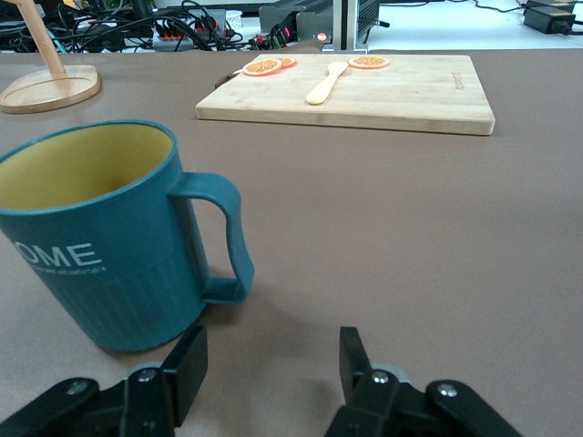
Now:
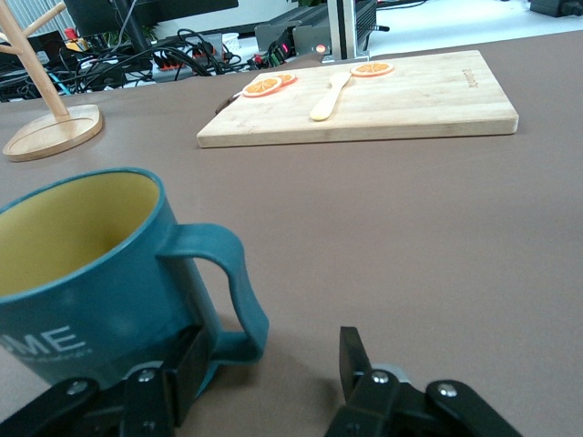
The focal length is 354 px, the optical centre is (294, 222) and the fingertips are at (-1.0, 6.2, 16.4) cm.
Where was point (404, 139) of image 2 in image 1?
[391, 130]
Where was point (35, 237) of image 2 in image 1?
[51, 173]
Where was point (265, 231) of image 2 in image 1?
[255, 199]
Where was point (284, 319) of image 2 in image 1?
[267, 273]
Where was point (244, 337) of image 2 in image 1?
[232, 281]
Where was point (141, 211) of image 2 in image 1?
[154, 158]
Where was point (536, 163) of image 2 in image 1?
[505, 163]
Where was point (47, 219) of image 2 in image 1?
[62, 160]
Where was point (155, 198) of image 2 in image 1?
[168, 147]
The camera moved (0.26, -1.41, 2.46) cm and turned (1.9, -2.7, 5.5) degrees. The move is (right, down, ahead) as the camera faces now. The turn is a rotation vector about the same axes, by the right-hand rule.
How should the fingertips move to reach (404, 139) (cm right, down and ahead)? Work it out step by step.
In image 1: (391, 130)
Lens distortion: small
Corrected for the turn = (391, 130) rotated by (-1.9, 2.7, -5.5) degrees = (399, 132)
Parallax in y = 132 - 139 = -7 px, too small to triangulate
Depth by eye: about 35.3 cm
Right of the camera = (x - centre x) * depth / focal length = (404 - 294) * 35.3 / 354 = 11.0 cm
Down from the camera = (y - centre y) * depth / focal length = (139 - 222) * 35.3 / 354 = -8.3 cm
Offset = (right, down, depth) - fingertips = (11.0, -8.3, 35.3) - (-1.0, 6.2, 16.4) = (12.0, -14.5, 18.9) cm
Between the fingers? no
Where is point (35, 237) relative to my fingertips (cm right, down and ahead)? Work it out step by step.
In image 1: (51, 173)
Lens distortion: small
Corrected for the turn = (51, 173) rotated by (-1.9, 2.7, -5.5) degrees = (73, 208)
Parallax in x = 73 - 35 = 38 px
Pixels from centre = 73 - 294 = -221 px
Depth = (focal length * move right - pixels from centre * move ahead) / parallax = (354 * 0.26 - (-221) * 2.46) / 38 = (92.04 - (-543.66)) / 38 = 635.7 / 38 = 16.7 cm
Right of the camera: about -12.4 cm
Down from the camera: about 0.7 cm
Offset = (right, down, depth) - fingertips = (-12.4, 0.7, 16.7) - (-1.0, 6.2, 16.4) = (-11.4, -5.5, 0.3) cm
Between the fingers? no
